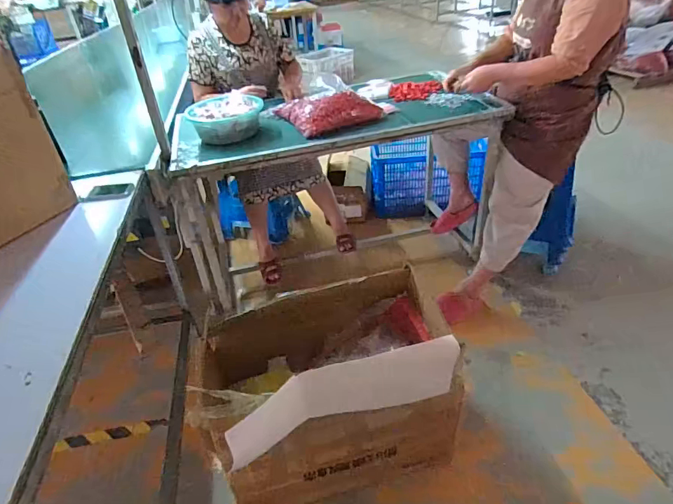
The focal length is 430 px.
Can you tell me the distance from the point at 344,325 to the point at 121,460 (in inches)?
36.44

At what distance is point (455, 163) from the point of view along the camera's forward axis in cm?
208.4

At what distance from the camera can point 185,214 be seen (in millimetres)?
1777

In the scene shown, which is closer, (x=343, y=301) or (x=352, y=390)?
(x=352, y=390)

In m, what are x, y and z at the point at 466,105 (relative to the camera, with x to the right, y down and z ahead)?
(0.487, -0.553, 1.676)

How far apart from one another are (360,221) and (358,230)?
0.165 feet

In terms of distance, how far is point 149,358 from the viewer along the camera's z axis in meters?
1.648

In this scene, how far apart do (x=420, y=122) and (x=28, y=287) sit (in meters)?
1.291

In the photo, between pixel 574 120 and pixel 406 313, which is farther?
pixel 574 120

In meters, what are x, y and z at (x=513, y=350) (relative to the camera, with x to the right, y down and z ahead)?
(0.659, 0.370, 1.675)

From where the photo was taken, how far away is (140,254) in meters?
1.907

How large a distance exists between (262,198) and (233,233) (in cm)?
58.6

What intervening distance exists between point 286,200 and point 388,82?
849 mm

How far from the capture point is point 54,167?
1206 millimetres

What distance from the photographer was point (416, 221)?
2.506m

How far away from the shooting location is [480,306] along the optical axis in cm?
184.6

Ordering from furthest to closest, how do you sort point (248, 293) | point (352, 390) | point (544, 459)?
point (248, 293) > point (544, 459) > point (352, 390)

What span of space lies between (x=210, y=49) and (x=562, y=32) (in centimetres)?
138.6

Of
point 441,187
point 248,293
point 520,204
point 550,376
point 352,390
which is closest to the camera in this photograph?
point 352,390

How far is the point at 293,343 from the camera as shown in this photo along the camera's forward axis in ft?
4.615

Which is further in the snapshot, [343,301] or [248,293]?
[248,293]

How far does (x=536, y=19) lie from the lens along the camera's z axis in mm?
1583

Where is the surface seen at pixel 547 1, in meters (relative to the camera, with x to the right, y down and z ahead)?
(0.717, -0.857, 1.538)
